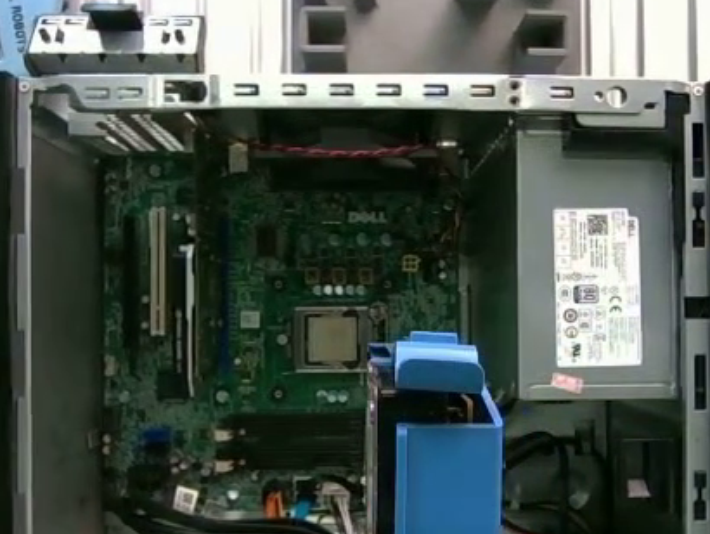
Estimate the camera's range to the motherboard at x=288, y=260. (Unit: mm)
473mm
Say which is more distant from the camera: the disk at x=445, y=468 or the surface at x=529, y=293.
The surface at x=529, y=293
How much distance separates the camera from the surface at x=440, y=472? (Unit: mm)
124mm
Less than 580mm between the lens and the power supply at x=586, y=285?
Yep
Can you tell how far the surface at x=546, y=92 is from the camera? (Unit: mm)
323mm
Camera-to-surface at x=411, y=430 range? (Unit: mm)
126mm
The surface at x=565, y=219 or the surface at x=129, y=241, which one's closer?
The surface at x=565, y=219
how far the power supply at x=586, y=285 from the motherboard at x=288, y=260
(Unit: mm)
213mm
